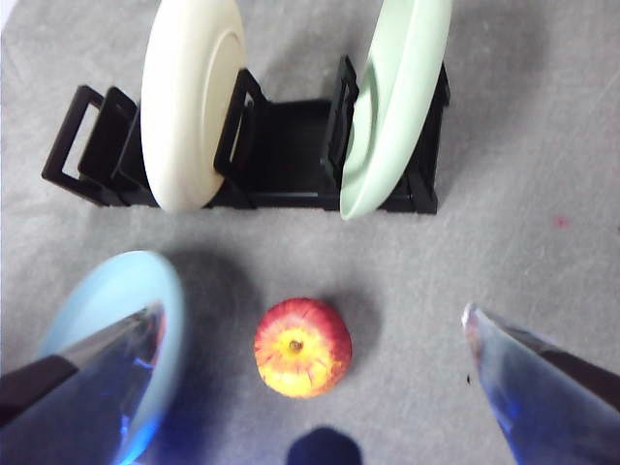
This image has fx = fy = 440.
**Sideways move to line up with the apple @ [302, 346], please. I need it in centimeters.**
left 1.0 centimetres

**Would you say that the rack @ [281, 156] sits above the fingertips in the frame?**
yes

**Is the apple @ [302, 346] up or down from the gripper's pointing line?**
down

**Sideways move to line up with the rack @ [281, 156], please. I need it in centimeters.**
left 3.6 centimetres

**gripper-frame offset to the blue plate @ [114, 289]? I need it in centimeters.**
left 20.7 centimetres; down 14.6 centimetres; forward 28.3 centimetres

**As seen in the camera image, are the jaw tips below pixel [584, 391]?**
no

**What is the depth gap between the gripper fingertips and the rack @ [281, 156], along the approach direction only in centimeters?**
32.4 centimetres

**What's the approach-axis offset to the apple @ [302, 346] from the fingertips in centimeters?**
14.2 centimetres

